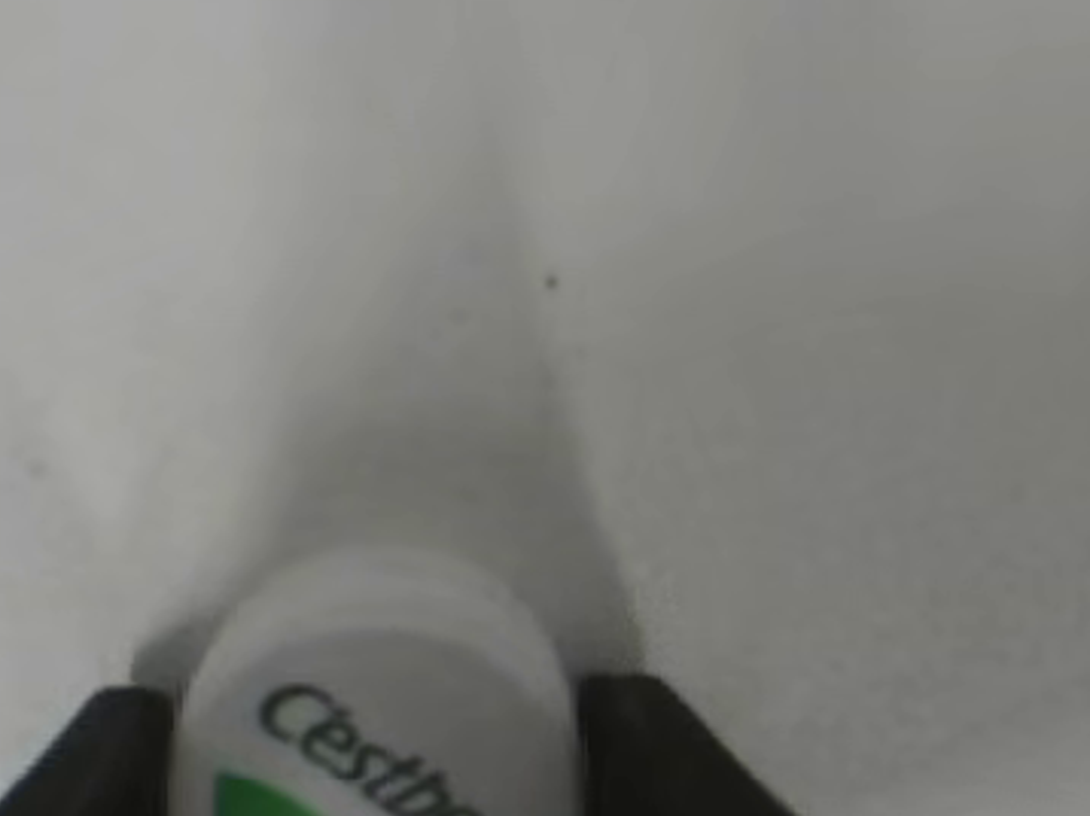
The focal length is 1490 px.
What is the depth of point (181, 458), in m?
0.123
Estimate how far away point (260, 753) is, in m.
0.106
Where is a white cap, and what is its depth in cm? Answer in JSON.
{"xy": [379, 750], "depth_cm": 10.5}
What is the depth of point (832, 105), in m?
0.110
